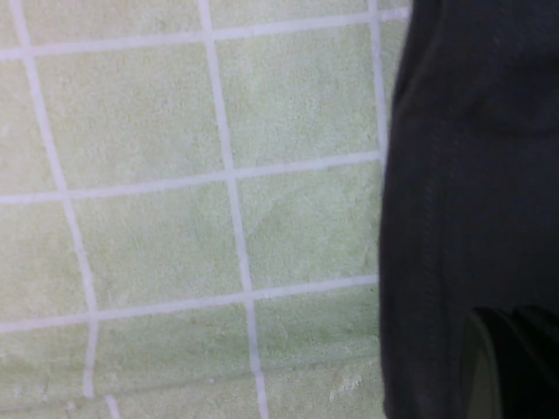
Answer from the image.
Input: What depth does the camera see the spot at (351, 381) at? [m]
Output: Estimated at 0.178 m.
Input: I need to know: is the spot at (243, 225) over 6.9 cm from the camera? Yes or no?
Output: Yes.
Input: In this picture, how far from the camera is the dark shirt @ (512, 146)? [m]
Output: Approximately 0.160 m.
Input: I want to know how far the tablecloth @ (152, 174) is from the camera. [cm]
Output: 16.1 cm from the camera.
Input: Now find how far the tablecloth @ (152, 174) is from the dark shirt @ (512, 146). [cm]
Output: roughly 11.0 cm
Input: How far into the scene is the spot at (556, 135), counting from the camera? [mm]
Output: About 159 mm.
